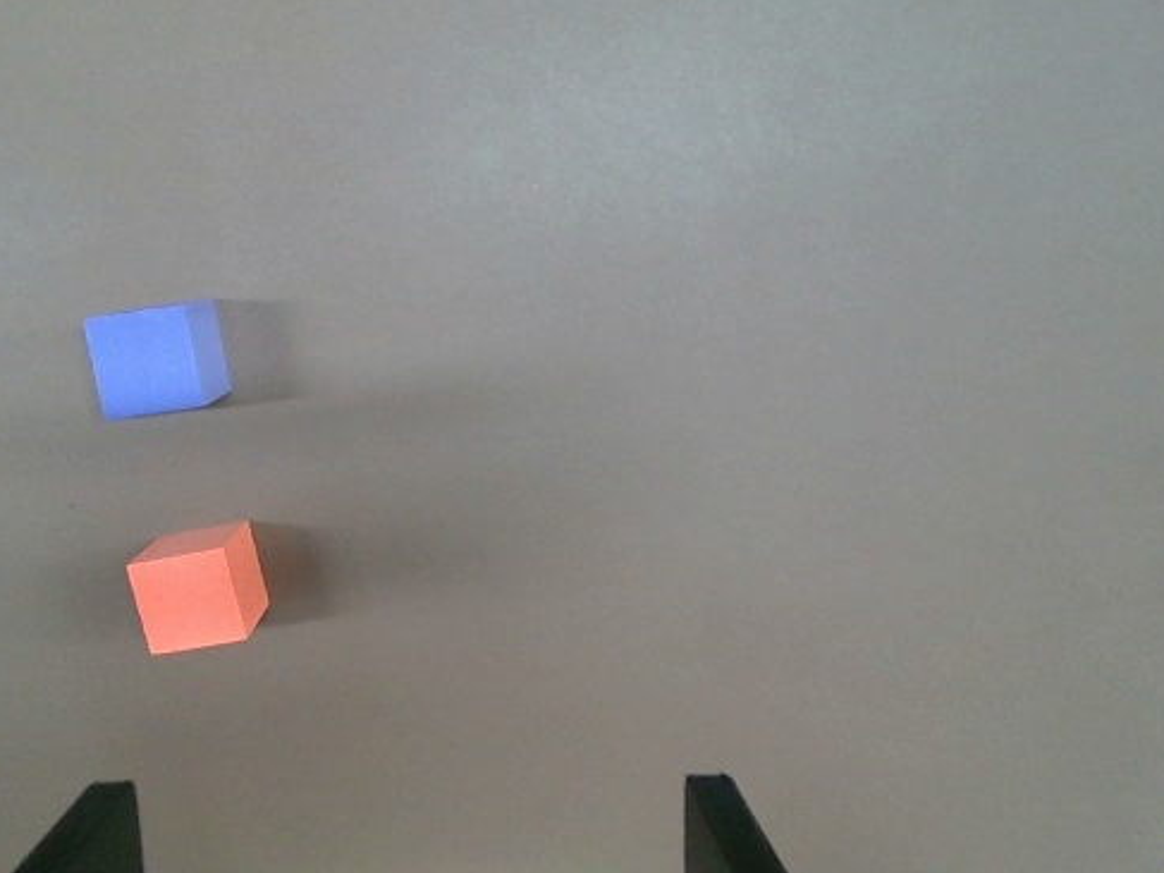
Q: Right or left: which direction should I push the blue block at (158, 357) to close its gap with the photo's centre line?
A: Right.
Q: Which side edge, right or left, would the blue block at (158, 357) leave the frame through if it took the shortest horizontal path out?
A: Left.
